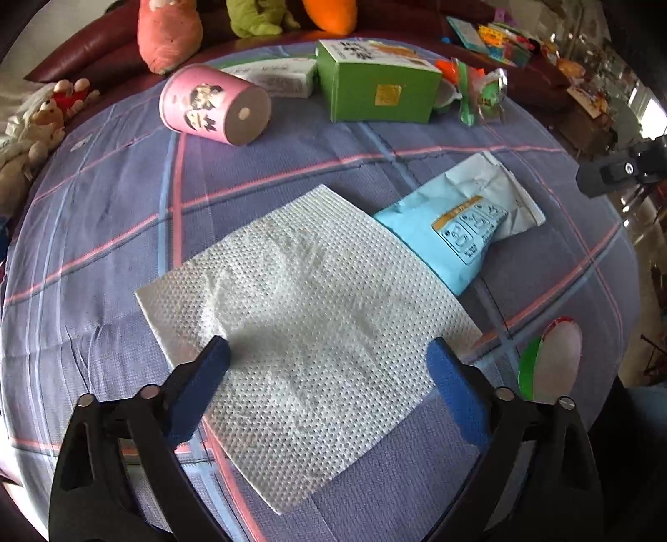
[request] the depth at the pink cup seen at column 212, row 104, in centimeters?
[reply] 14.7 cm
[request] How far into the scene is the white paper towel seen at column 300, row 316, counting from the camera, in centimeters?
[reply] 12.2 cm
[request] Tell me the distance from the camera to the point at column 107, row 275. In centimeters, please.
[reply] 13.1 cm
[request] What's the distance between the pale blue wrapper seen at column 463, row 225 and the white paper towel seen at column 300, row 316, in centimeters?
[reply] 10.0 cm
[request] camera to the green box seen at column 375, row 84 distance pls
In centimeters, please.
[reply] 16.7 cm
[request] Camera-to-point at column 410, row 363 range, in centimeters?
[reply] 11.2 cm
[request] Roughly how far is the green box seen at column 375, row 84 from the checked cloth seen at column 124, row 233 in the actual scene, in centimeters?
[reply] 22.8 cm
